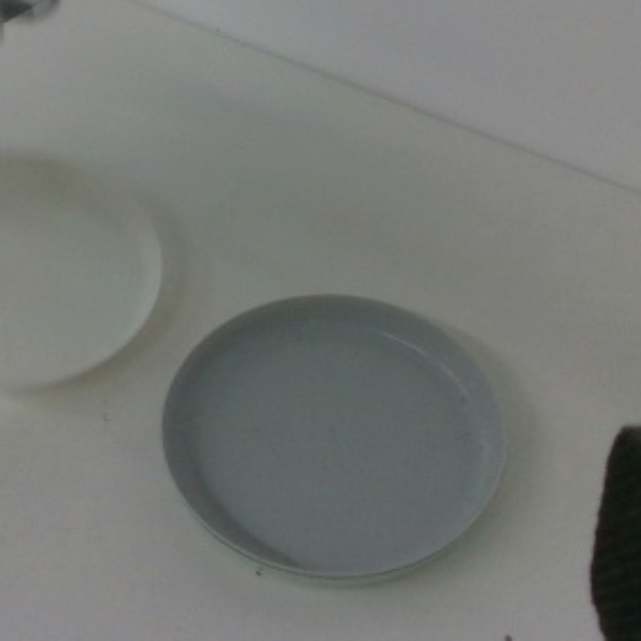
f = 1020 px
Q1. Is the pixel column number of the white bowl at pixel (12, 268) higher than that of the image's centre column?
Options: yes | no
A1. no

Q2. With the camera held level facing south, which way from centre lies the white bowl at pixel (12, 268), west or east?
Options: east | west
A2. east

